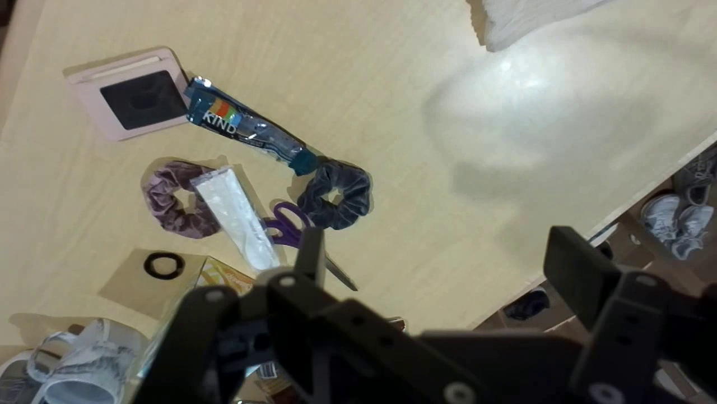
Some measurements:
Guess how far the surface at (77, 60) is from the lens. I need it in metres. ~0.428m.
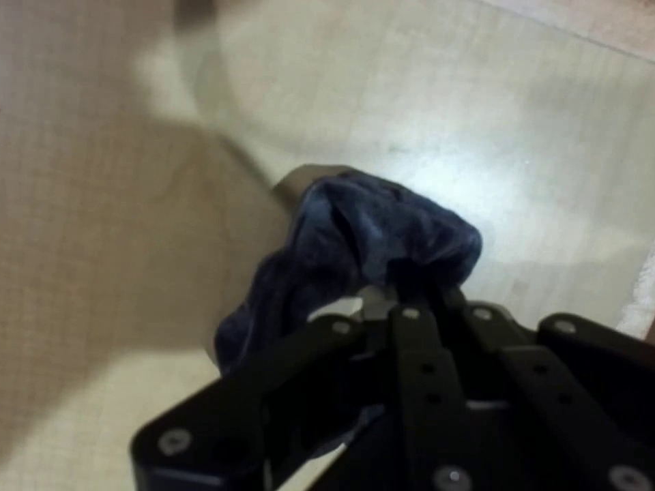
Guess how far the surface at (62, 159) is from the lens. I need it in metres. ~0.159m.
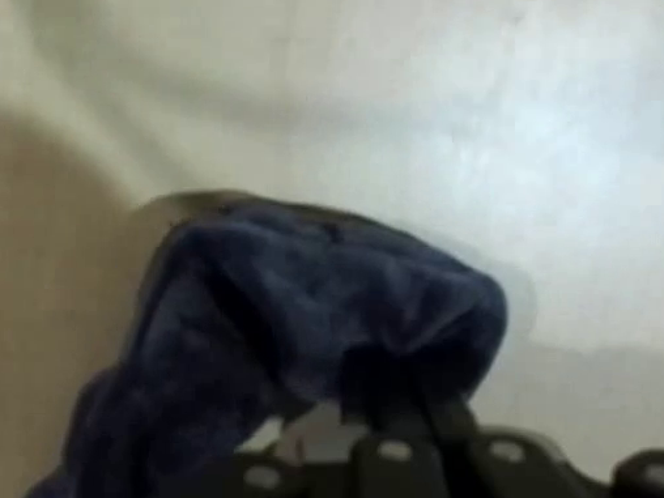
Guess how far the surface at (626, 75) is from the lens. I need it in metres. ~0.186m.
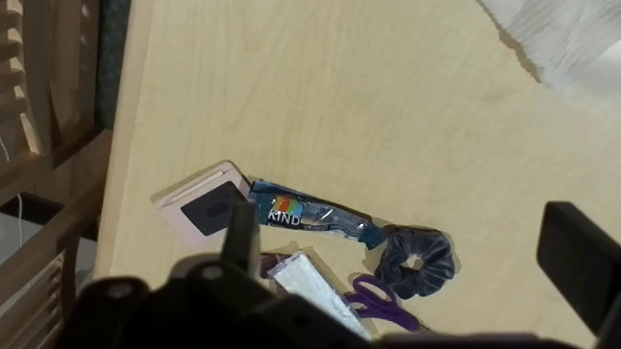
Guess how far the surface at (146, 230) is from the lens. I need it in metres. ~0.647m.
